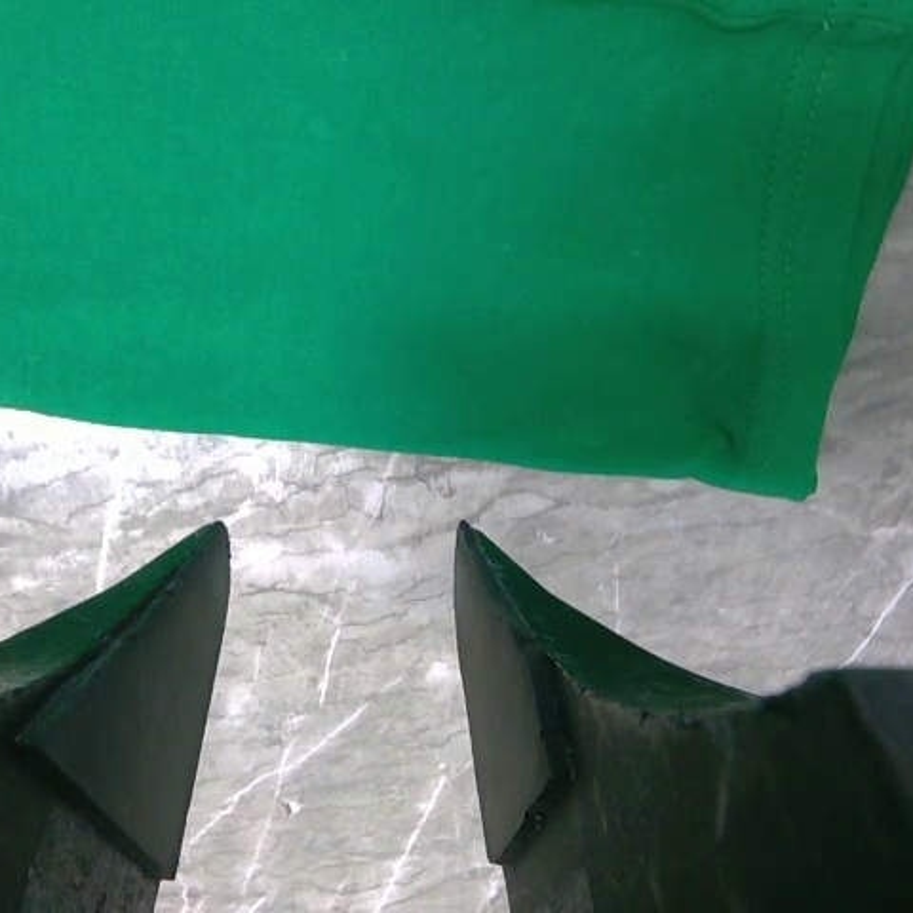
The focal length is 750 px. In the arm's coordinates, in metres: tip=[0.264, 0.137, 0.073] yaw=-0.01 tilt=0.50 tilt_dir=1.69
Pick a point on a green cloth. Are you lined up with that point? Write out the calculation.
Green cloth: at (529, 233)
Going straight down, the gripper lands at: (365, 437)
Offset right in the picture: about 0.040 m
Offset up in the picture: about 0.054 m
Picture right, in the arm's axes = (cos(yaw), sin(yaw)) = (cos(-0.01), sin(-0.01)) = (1.000, -0.010)
Picture up, in the arm's axes = (-sin(yaw), cos(yaw)) = (0.010, 1.000)
Move = offset right * picture right + offset up * picture up = 0.040 * (1.000, -0.010) + 0.054 * (0.010, 1.000) = (0.041, 0.054) m
Goal = tip + move = (0.264, 0.137) + (0.041, 0.054) = (0.305, 0.191) m
Length of the move = sqrt(0.041^2 + 0.054^2) = 0.068 m
Lined up (within 0.02 m)? 0.068 >= 0.02, so no
